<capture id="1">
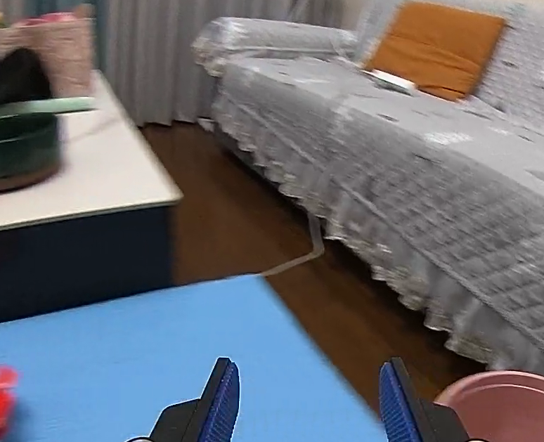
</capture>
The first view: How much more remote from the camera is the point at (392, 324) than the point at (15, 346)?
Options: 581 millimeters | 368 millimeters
581 millimeters
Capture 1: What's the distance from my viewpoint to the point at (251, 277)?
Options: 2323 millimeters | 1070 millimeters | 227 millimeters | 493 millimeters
493 millimeters
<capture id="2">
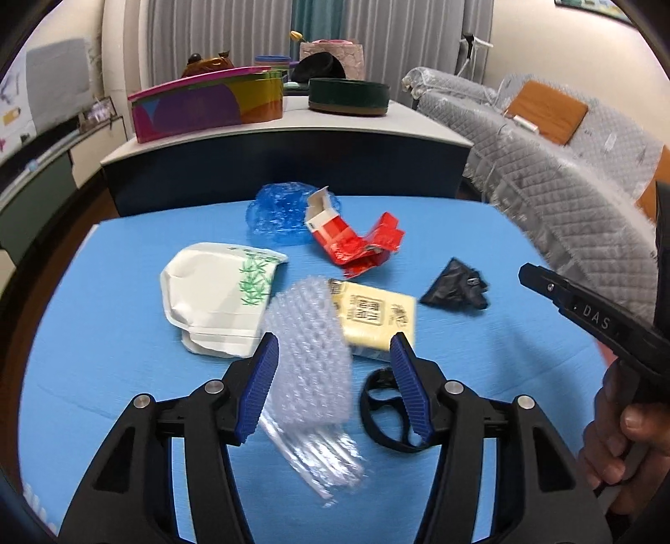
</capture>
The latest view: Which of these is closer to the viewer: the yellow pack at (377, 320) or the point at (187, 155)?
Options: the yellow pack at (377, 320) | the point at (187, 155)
the yellow pack at (377, 320)
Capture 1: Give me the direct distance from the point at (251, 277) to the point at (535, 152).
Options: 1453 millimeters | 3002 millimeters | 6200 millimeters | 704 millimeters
704 millimeters
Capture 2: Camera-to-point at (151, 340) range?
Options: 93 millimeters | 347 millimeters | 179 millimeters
179 millimeters
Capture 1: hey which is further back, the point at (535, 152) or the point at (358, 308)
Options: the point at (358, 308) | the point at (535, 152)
the point at (358, 308)
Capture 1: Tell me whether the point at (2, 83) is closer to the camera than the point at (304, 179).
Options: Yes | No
Yes
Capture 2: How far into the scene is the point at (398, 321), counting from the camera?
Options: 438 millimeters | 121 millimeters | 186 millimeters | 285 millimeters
186 millimeters
